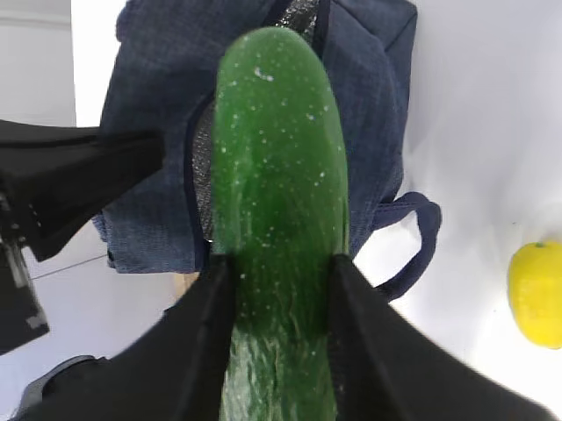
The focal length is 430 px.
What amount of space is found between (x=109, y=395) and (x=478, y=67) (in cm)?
29.9

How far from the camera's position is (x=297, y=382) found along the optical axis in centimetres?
11.0

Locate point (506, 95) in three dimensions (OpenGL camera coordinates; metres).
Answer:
(0.146, 0.065, -0.283)

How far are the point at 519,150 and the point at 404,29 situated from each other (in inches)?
4.44

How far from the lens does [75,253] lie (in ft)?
4.33

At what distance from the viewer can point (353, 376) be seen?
0.279 ft

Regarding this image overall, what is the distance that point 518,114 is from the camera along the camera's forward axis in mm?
281

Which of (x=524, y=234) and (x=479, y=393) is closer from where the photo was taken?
(x=479, y=393)

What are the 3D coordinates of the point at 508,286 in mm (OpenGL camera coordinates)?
(146, -60, -282)

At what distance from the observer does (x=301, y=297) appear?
0.11m

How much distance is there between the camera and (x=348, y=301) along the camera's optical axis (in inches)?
3.60

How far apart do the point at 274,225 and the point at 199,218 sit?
0.423 ft

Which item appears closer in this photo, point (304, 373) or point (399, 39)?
point (304, 373)

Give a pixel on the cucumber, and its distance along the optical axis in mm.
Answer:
[277, 175], 109 mm

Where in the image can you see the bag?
[156, 88]

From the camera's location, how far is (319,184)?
4.37 inches

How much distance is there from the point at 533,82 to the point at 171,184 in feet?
0.75

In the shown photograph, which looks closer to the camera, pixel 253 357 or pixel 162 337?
pixel 162 337

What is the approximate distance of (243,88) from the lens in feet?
0.37
